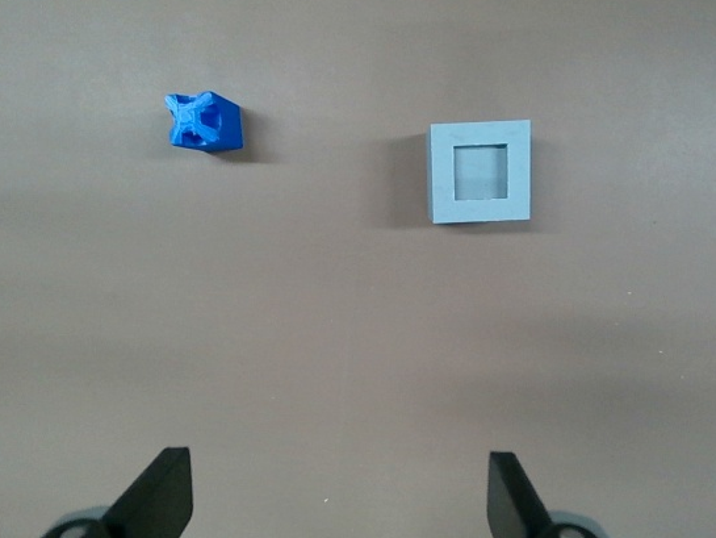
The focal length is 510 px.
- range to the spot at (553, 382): 570 millimetres.
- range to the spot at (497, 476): 129 millimetres.
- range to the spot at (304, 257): 565 millimetres.
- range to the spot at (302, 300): 574 millimetres.
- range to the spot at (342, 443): 598 millimetres.
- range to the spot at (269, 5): 526 millimetres.
